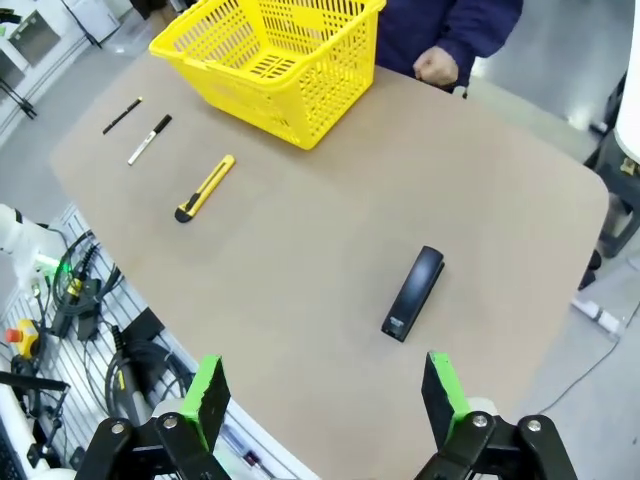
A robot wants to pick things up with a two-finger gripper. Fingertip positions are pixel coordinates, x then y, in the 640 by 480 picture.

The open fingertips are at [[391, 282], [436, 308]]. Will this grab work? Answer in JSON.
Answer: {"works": true}

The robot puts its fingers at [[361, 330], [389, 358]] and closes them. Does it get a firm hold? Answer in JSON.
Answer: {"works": false, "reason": "misses"}

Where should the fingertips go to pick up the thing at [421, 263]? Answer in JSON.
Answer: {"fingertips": [[395, 286], [431, 306]]}

